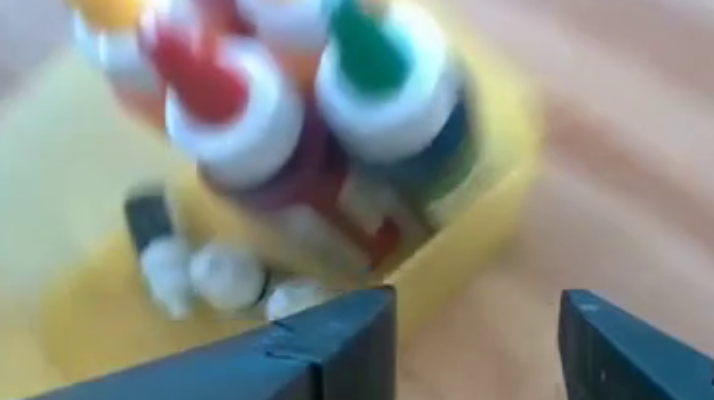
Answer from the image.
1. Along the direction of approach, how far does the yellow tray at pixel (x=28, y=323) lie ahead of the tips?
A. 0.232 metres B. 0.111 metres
B
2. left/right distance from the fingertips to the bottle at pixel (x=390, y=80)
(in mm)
left 19 millimetres
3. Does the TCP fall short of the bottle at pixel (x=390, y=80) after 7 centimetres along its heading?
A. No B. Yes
A
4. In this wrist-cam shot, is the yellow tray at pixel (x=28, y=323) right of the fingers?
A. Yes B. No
B
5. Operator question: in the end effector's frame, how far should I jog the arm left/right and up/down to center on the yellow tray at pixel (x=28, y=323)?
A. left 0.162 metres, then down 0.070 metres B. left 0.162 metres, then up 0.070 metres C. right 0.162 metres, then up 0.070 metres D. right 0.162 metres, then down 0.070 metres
A
